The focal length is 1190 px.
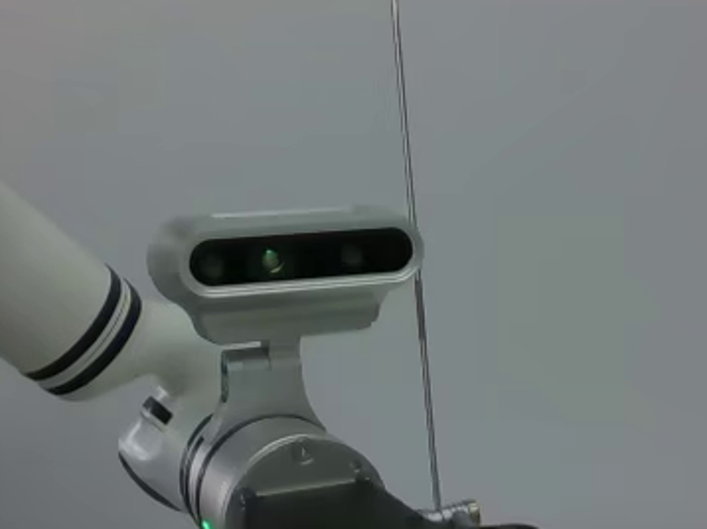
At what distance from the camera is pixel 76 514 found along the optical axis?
34.07 inches

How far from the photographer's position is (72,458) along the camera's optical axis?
864 millimetres

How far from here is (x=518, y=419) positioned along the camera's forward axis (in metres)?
0.868

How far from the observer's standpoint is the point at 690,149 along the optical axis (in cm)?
85.3

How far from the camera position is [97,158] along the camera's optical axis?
85.7 centimetres

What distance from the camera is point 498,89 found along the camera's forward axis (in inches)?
33.52

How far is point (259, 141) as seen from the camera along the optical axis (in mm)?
856

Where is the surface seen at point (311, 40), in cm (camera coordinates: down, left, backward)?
(-15.8, 3.0, -85.0)

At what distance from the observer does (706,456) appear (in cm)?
86.8

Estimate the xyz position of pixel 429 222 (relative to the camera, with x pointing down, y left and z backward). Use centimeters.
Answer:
(-3.1, -5.5, -85.8)

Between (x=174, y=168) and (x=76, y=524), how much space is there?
10.46 inches

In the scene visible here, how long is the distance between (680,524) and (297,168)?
1.254ft

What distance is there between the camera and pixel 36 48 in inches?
33.50

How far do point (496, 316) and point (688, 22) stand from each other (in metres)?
0.248

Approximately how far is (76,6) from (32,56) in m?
0.046

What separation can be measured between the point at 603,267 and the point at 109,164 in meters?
0.361

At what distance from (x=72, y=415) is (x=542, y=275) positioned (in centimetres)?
35.3

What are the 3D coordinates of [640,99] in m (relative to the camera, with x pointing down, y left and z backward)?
(-0.117, -0.205, -0.851)
